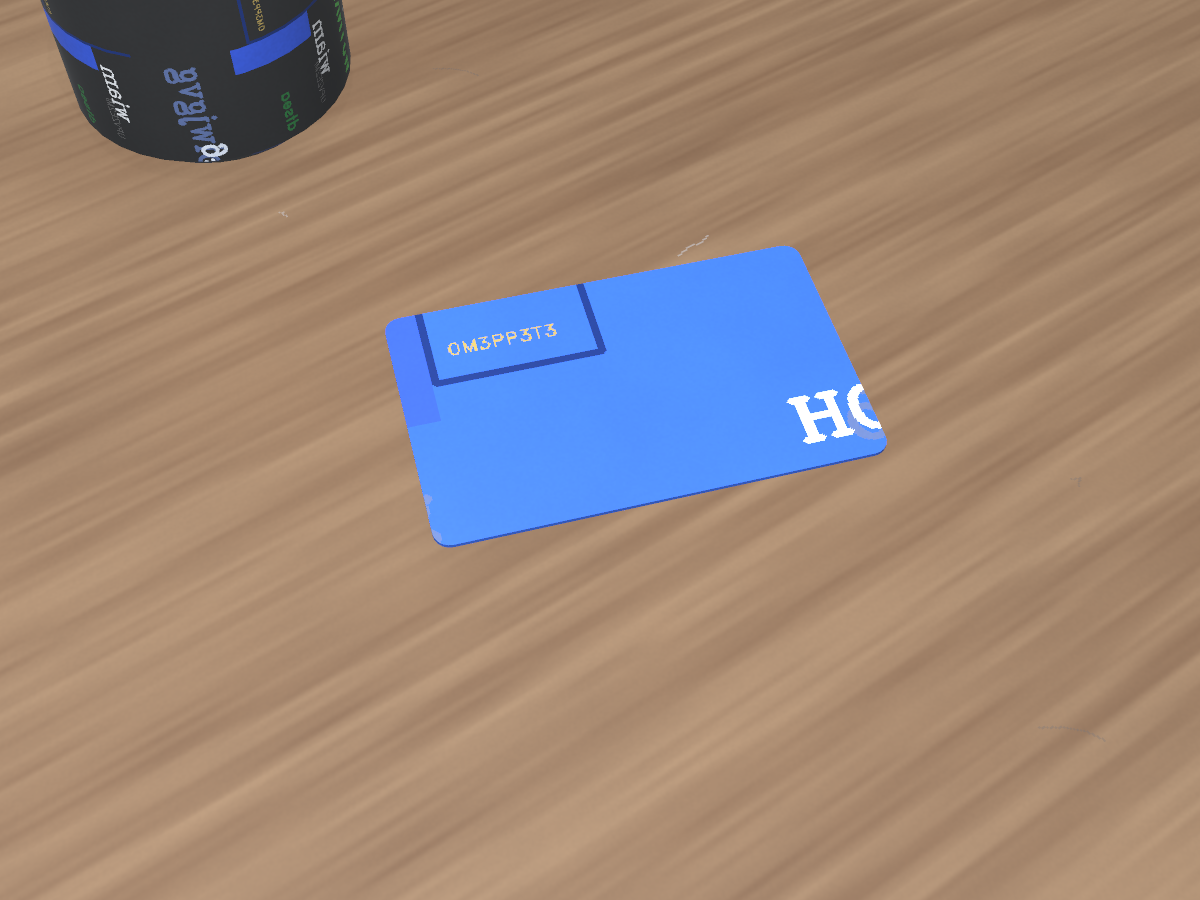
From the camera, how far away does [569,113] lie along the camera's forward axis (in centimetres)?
31.6

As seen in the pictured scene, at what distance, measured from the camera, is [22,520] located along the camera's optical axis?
0.253 metres

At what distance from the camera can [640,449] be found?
10.34 inches

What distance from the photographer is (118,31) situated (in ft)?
0.889

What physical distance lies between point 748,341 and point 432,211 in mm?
73

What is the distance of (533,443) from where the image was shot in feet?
0.863

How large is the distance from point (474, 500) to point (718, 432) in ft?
0.155

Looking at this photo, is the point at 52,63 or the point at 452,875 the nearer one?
the point at 452,875

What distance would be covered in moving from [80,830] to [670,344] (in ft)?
0.446

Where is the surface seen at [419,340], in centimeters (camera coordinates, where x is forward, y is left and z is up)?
(27.7, 3.5, 2.1)

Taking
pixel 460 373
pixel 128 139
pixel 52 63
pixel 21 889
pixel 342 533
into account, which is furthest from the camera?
pixel 52 63

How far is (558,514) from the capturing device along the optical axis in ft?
0.834

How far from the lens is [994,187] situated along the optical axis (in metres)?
0.305

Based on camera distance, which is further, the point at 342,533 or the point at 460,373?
the point at 460,373

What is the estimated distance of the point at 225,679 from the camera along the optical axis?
23.5 centimetres

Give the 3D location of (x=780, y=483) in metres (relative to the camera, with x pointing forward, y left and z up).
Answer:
(0.260, -0.033, -0.006)

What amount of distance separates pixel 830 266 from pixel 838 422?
0.133ft
